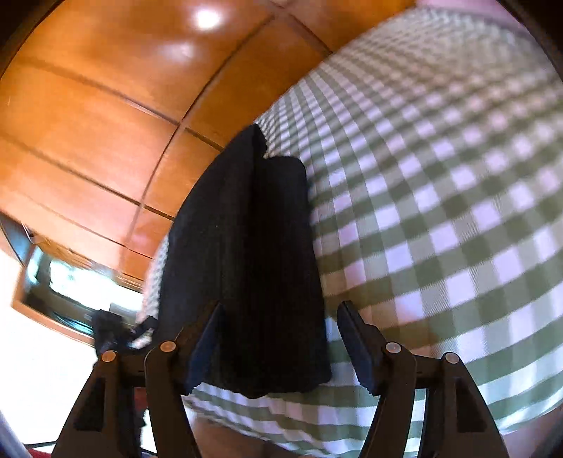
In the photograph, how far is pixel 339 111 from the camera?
0.195m

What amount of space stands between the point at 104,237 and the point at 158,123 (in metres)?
0.738

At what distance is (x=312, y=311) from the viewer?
0.128m

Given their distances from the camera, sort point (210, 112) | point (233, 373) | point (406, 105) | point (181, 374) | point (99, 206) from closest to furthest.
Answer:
point (181, 374)
point (233, 373)
point (406, 105)
point (210, 112)
point (99, 206)

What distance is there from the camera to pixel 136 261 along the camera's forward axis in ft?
3.367

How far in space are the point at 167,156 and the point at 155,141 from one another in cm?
6.3

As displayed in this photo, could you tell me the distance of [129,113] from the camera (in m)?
0.406

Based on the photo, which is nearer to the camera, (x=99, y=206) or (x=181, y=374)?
(x=181, y=374)

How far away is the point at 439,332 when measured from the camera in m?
0.076

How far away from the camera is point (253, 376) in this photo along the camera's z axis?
0.352ft

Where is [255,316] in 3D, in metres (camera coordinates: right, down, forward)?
(-0.015, 0.043, 0.126)

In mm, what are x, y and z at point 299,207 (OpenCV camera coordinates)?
(15, -30, 170)

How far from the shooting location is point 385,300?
104 mm

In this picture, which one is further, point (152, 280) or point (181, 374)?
point (152, 280)

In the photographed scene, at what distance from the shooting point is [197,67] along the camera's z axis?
352mm

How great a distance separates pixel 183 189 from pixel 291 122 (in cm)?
52.9

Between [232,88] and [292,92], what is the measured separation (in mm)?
191

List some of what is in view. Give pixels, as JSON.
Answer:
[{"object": "bright window", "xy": [70, 278]}, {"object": "checked cover", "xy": [440, 211]}, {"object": "pants", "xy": [246, 254]}]
